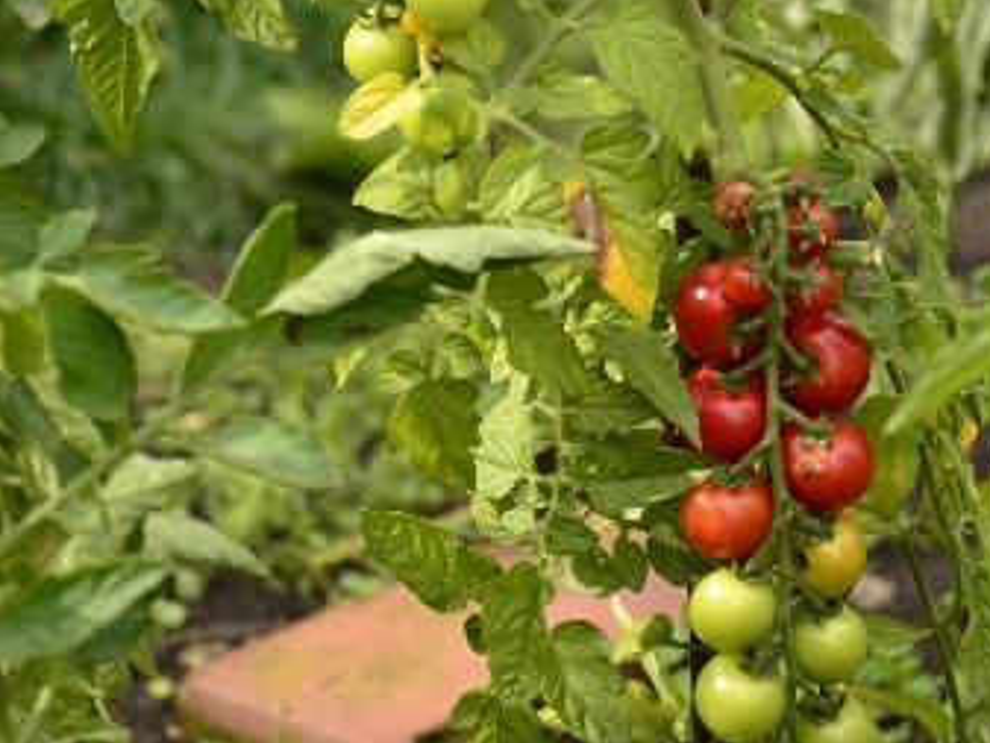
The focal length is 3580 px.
Which of these is closer to the viewer: the green leaf seen at (x=409, y=248) or the brick seen at (x=368, y=685)?
The green leaf
Distance from the green leaf seen at (x=409, y=248) to the spot at pixel (x=606, y=447)?
Approx. 0.146 metres
For this image, determine the depth of the spot at pixel (x=732, y=447).
Approx. 1.037 metres
So how far away from us is the cluster of tomatoes seen at (x=762, y=615) in this picture?
Approx. 1.016 metres
how far away is the spot at pixel (x=447, y=174) from the camera in this shot
Approx. 1.022 metres
Please report the distance between the lens and the spot at pixel (x=398, y=63).
Approx. 1.040 metres
For this image, determine the depth of the spot at pixel (x=606, y=447).
Approx. 1.042 metres
